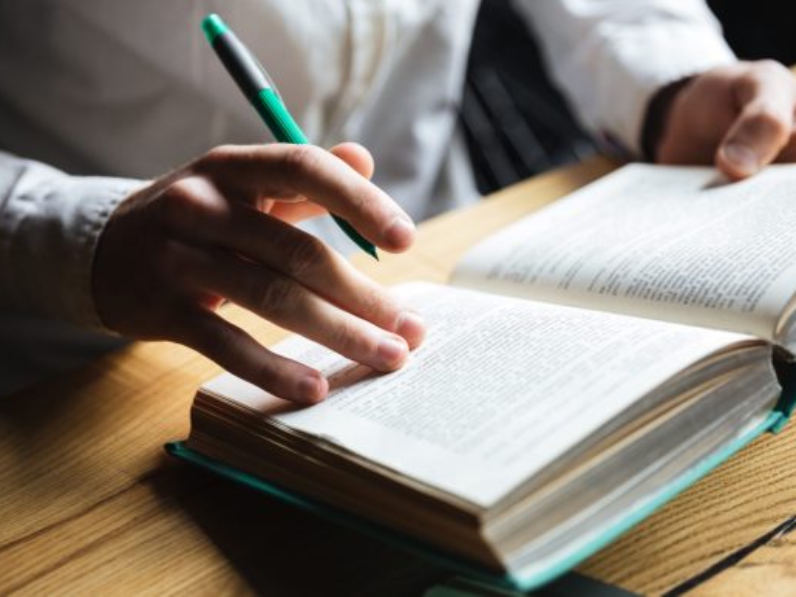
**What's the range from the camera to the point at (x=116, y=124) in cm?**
87.0 cm or so.

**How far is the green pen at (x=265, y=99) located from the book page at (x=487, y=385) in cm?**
Straight line: 17.5 cm.

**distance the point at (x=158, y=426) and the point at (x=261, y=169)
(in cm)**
Around 11.9 cm, point to point.

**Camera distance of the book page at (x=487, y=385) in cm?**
Maybe 55.2 cm.

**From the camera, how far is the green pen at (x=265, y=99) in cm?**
I'd say 64.9 cm.

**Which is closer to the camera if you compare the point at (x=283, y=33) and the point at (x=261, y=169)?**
The point at (x=261, y=169) is in front.

